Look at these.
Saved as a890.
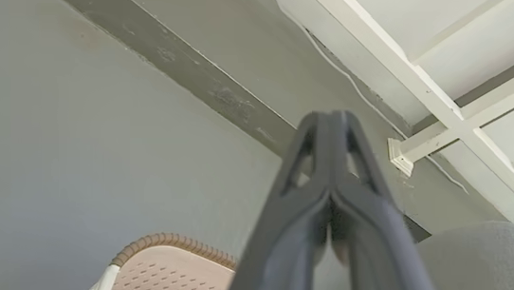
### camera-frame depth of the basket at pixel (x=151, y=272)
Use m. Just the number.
0.482

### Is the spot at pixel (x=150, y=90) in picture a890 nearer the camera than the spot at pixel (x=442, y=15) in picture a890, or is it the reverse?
spot at pixel (x=150, y=90) in picture a890

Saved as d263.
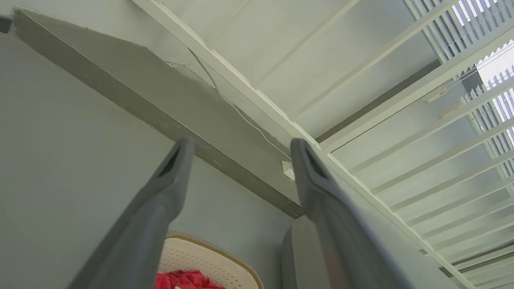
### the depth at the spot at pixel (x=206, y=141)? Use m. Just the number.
0.742

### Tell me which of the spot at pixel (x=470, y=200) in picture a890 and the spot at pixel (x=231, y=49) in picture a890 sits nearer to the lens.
spot at pixel (x=231, y=49) in picture a890

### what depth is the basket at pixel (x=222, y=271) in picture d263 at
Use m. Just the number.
0.534

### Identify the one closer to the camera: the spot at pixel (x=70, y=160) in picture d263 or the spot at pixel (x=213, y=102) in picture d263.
spot at pixel (x=70, y=160) in picture d263

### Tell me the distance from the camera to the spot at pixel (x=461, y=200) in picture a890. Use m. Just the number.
1.137

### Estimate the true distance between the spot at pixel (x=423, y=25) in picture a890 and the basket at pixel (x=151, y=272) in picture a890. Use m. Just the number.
0.817

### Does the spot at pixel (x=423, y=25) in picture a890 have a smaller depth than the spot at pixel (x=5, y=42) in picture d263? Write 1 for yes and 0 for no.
0

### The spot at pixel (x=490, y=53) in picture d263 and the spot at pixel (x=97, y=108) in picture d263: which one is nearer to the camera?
spot at pixel (x=97, y=108) in picture d263

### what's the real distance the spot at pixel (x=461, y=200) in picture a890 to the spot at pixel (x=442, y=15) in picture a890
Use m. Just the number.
0.470

